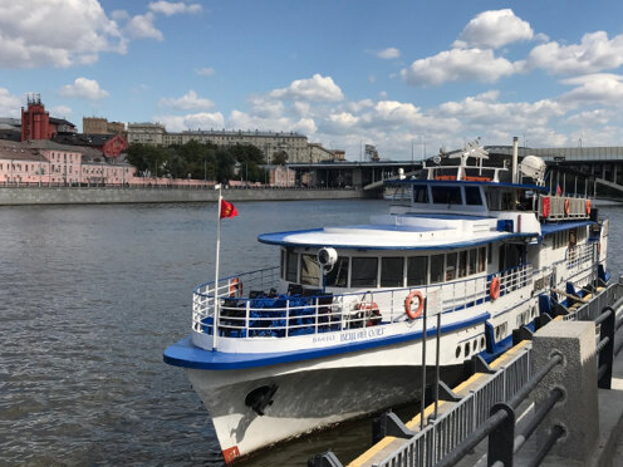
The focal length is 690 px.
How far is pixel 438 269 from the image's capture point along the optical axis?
16698 mm

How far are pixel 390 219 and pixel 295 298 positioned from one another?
6641 mm

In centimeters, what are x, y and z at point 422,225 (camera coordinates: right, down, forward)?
(301, -22, 1858)

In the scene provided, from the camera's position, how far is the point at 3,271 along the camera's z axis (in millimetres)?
40552

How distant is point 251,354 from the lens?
43.4ft

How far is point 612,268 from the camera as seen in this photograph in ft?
140

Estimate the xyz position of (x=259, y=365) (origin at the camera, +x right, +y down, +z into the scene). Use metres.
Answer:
(-0.96, 2.48, 13.05)

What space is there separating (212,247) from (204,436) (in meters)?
39.6

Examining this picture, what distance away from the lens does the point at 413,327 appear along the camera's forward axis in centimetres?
1523

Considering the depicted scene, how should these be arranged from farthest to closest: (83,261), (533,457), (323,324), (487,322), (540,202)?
(83,261), (540,202), (487,322), (323,324), (533,457)

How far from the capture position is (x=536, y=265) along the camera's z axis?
72.2ft

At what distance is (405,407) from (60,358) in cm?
1202

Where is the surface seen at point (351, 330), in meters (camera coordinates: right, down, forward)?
(0.82, 2.00, 14.19)

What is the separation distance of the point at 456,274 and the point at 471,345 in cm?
184

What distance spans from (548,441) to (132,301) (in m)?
28.2

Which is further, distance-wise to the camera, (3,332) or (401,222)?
(3,332)

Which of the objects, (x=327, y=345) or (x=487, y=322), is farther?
(x=487, y=322)

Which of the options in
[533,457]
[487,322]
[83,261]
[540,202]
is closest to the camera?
[533,457]

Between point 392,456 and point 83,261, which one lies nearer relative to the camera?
point 392,456

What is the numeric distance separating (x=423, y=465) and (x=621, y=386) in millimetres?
3453

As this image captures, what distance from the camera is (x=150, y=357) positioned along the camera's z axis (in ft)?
75.5

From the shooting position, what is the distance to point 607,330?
824 centimetres

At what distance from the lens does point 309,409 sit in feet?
48.4
